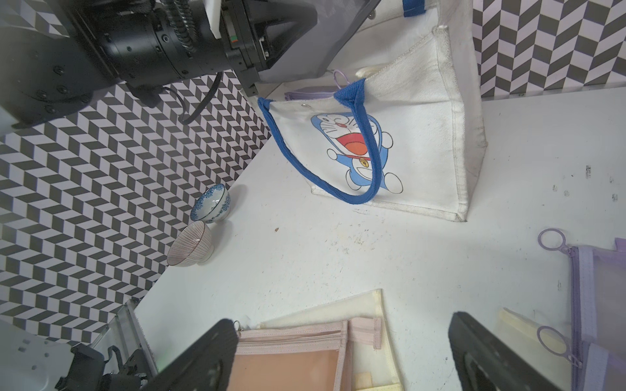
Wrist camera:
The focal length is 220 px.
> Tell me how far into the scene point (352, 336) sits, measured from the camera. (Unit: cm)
About 29.4 cm.
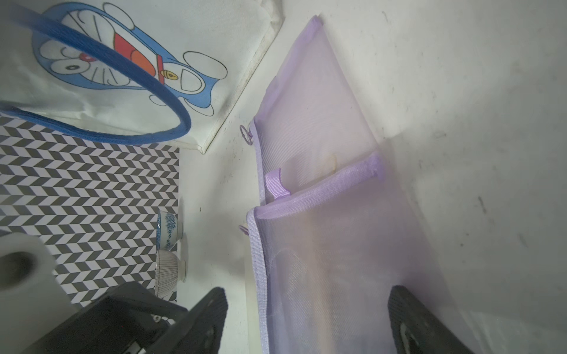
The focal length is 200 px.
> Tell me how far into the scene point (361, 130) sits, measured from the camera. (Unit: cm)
About 11.4 cm.
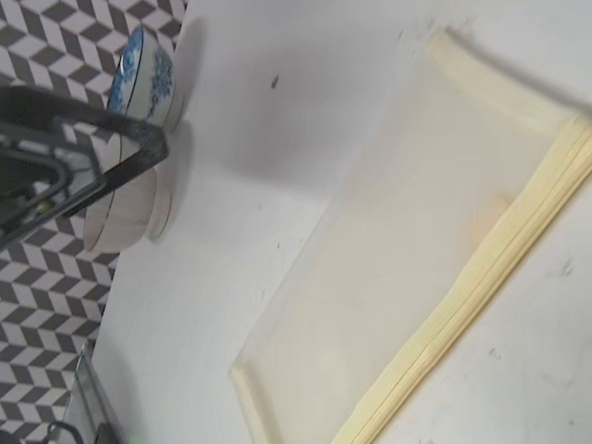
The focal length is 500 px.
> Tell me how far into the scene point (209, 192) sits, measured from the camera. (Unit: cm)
About 44.0 cm.
